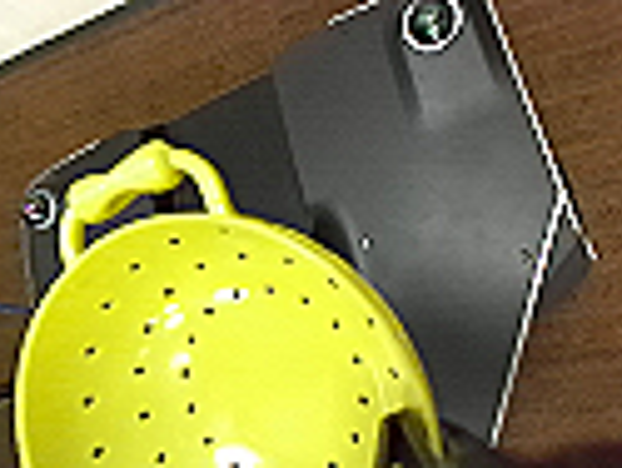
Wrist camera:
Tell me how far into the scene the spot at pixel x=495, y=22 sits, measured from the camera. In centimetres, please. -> Approx. 39.5 cm.
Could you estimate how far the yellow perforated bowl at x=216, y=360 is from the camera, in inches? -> Approx. 6.3 in.
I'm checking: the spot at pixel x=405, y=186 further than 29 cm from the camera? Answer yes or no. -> Yes.
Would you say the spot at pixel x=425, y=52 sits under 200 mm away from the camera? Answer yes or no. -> No.
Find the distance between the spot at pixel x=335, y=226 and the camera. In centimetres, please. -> Approx. 44.4 cm.
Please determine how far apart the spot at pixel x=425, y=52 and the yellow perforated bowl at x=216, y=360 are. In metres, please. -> Approx. 0.363 m.
